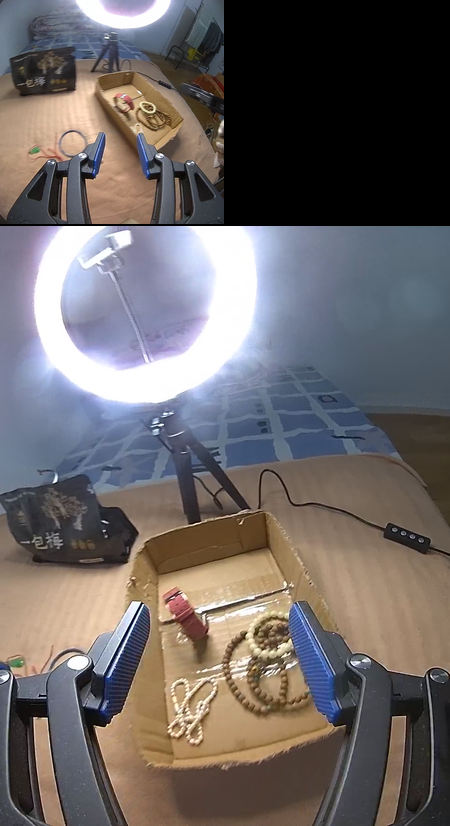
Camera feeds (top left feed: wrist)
Q: please estimate depth for the tan blanket at pixel [33, 117]
A rough figure will do.
A: I'd estimate 10 inches.
Q: What is the true 3D distance from the tan blanket at pixel [33, 117] to the black snack bag at pixel [44, 79]? A rough figure will do.
A: roughly 5 inches
Q: Say which is nearer to the lens: the spot at [183, 43] or the spot at [54, 110].
A: The spot at [54, 110] is in front.
Q: Which one is closer up, the black snack bag at pixel [44, 79] or the spot at [202, 115]?
A: That's the black snack bag at pixel [44, 79].
Q: camera to the spot at [176, 32] distance pls
A rough figure will do.
A: Approximately 52 inches.
Q: camera to the spot at [164, 22] longer than camera to the spot at [195, 63]?
A: no
Q: the depth at the spot at [62, 84]? A rough figure will do.
A: Depth: 12 inches.
